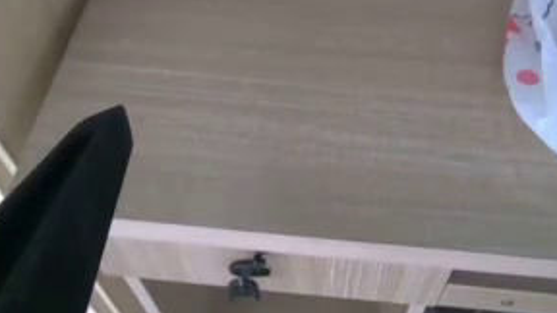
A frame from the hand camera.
Query: Depth estimate for the spot at 399,215, please.
Result: 16.8 in
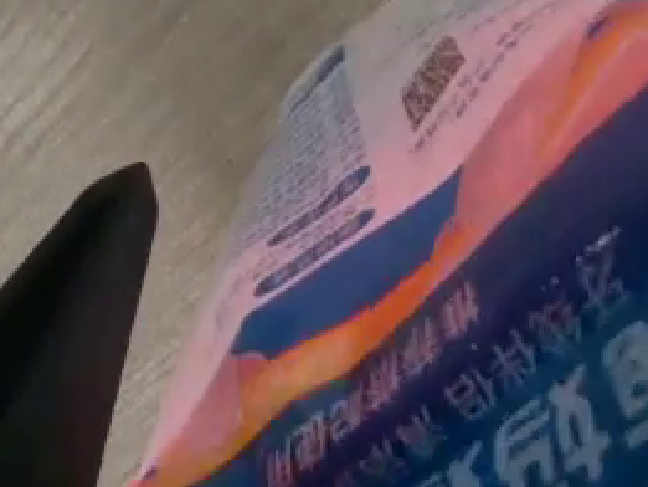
Query: Depth estimate for the spot at 291,75, please.
Result: 8.3 in
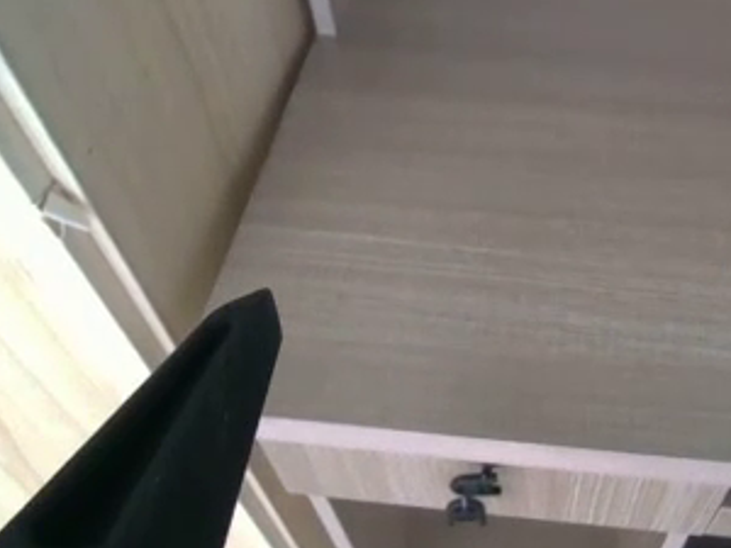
Query: Depth estimate for the spot at 74,259, please.
Result: 16.6 in
